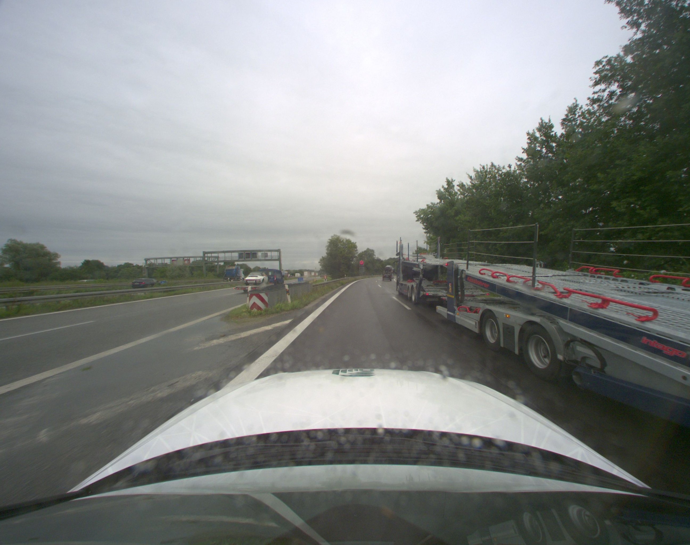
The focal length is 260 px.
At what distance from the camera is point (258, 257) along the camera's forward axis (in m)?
72.1

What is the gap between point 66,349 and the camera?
5.73 m

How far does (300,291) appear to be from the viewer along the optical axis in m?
15.0

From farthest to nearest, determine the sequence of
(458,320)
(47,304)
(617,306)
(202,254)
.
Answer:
1. (202,254)
2. (47,304)
3. (458,320)
4. (617,306)

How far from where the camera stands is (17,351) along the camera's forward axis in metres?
5.58

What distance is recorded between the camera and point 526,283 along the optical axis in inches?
158

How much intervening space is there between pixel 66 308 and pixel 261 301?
11.1 meters

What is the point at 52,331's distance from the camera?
25.0 feet

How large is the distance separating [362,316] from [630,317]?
7232 mm

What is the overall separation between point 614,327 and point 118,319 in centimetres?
1356

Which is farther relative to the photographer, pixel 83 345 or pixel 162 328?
pixel 162 328

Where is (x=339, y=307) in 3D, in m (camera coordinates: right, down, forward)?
(-0.49, 1.62, 11.62)

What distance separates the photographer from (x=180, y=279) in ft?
177

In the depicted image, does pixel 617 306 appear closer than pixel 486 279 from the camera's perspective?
Yes

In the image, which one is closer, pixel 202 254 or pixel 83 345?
pixel 83 345

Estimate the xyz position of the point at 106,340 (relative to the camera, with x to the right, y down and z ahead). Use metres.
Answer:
(-6.05, 1.70, 6.42)

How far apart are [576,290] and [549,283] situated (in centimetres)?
82

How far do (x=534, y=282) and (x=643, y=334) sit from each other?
223 centimetres

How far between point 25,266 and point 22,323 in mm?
113321

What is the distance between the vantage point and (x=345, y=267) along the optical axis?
2056 inches

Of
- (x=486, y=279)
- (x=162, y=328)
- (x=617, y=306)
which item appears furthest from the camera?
(x=162, y=328)

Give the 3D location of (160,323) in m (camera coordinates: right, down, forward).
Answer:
(-6.40, 1.75, 8.72)

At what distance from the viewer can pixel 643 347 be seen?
2358 millimetres
